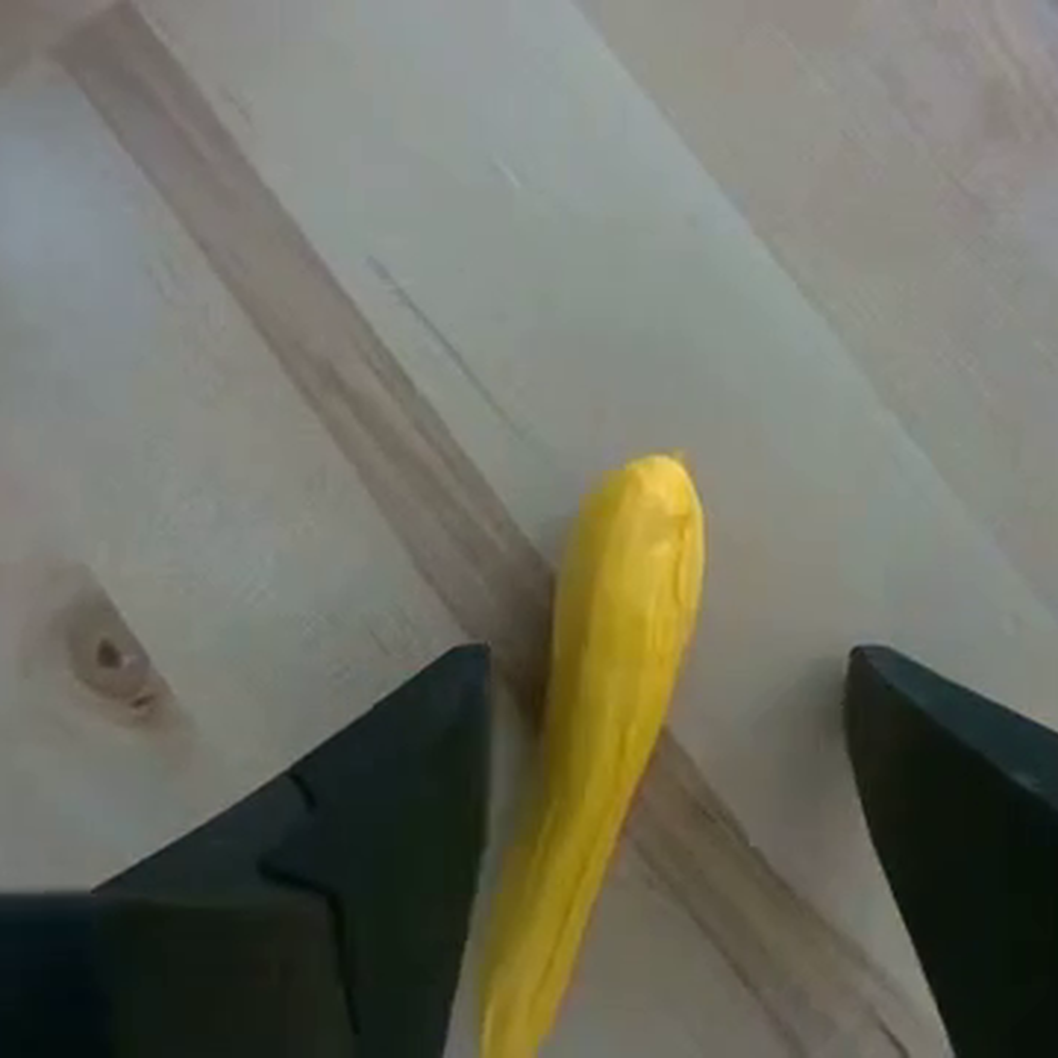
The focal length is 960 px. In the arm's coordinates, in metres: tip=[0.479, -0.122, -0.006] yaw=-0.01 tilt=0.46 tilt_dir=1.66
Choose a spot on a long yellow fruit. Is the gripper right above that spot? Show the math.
Long yellow fruit: pixel (639, 542)
Where the gripper would land: (694, 685)
Gap right in the picture ≈ -0.006 m
Gap up in the picture ≈ 0.015 m
Picture right, in the arm's axes = (cos(yaw), sin(yaw)) = (cos(-0.01), sin(-0.01)) = (1.000, -0.010)
Picture up, in the arm's axes = (-sin(yaw), cos(yaw)) = (0.010, 1.000)
Move = gap right · picture right + gap up · picture up = -0.006 · (1.000, -0.010) + 0.015 · (0.010, 1.000) = (-0.006, 0.015) m
New position = tip + move = (0.479, -0.122) + (-0.006, 0.015) = (0.473, -0.107) m
Distance to move = √((-0.006)² + 0.015²) = 0.016 m
Lined up (within 0.02 m)? 0.016 < 0.02, so yes
